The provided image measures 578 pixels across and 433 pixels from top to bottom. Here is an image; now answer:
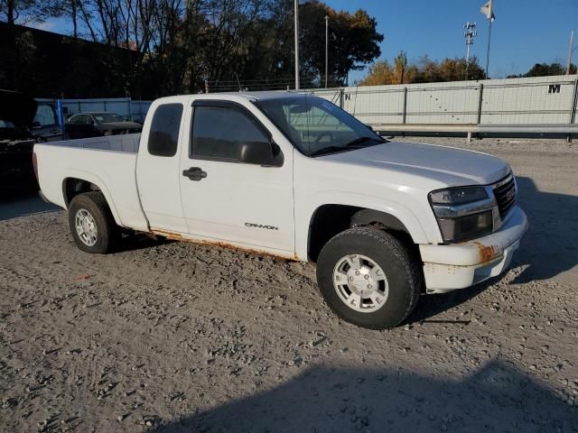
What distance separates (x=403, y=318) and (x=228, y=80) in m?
43.3

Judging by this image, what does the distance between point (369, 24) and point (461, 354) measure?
201 ft

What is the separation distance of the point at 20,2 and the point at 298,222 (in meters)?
35.0

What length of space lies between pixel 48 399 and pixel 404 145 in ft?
12.0

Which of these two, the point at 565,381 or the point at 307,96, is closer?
the point at 565,381

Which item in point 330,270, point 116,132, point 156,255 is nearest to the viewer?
point 330,270

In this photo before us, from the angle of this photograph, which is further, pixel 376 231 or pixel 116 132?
pixel 116 132

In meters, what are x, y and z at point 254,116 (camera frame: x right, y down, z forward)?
(-0.31, -0.88, 4.14)

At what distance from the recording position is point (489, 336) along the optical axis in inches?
139

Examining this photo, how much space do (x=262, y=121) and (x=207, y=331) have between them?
182 centimetres

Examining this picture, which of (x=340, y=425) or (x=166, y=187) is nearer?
(x=340, y=425)

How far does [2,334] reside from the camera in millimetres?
3824

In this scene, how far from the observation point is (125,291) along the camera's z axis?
4590 mm

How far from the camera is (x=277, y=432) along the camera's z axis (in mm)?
2631

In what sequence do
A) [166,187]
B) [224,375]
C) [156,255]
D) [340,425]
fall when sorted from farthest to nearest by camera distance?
[156,255]
[166,187]
[224,375]
[340,425]

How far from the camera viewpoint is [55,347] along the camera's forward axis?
11.8 feet

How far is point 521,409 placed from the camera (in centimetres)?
273

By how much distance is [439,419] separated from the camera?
8.80ft

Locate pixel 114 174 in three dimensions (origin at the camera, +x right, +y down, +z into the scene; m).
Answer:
(-1.91, -0.46, 5.16)

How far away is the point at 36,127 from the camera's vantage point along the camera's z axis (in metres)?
11.1

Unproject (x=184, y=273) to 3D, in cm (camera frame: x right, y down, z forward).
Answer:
(-111, 61, 500)

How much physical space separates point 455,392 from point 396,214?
4.08 feet

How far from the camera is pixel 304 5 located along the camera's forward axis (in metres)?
50.0
